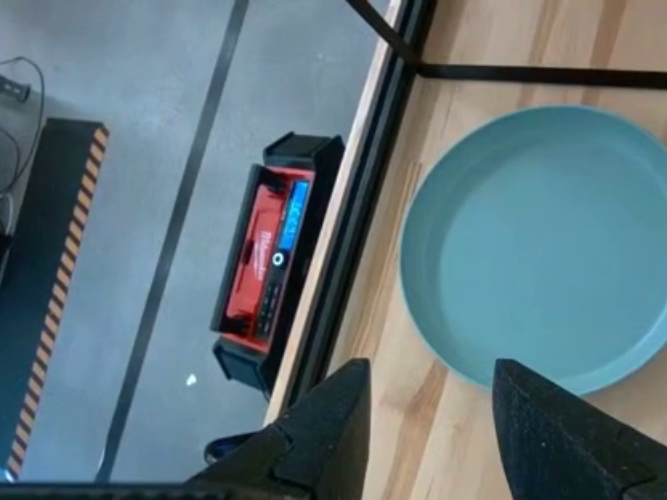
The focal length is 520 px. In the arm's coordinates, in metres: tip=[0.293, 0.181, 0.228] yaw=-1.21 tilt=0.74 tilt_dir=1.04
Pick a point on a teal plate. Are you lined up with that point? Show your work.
Teal plate: at (553, 254)
Where the gripper would land, going straight down: (608, 394)
Offset right in the image ≈ -0.024 m
Offset up in the image ≈ 0.089 m
Image right, in the arm's axes = (cos(yaw), sin(yaw)) = (cos(-1.21), sin(-1.21)) = (0.353, -0.936)
Image up, in the arm's axes = (-sin(yaw), cos(yaw)) = (0.936, 0.353)
Move = offset right × image right + offset up × image up = -0.024 × (0.353, -0.936) + 0.089 × (0.936, 0.353) = (0.075, 0.054) m
New position = tip + move = (0.293, 0.181) + (0.075, 0.054) = (0.368, 0.235) m
Distance to move = √(0.075² + 0.054²) = 0.092 m
Lined up (within 0.02 m)? 0.092 ≥ 0.02, so no
